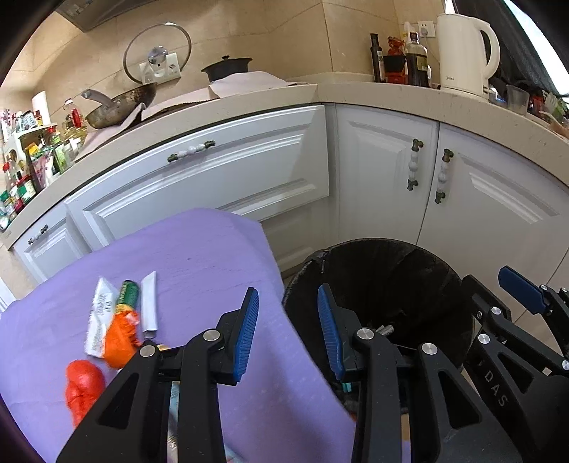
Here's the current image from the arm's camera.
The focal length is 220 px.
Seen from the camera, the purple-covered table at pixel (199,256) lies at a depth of 252 millimetres.
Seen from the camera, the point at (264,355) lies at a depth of 149 millimetres.
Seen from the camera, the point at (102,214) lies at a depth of 415 millimetres.
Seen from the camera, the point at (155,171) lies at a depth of 442 millimetres.
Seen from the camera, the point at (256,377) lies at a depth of 135 millimetres.
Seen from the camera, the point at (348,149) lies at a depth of 589 millimetres.
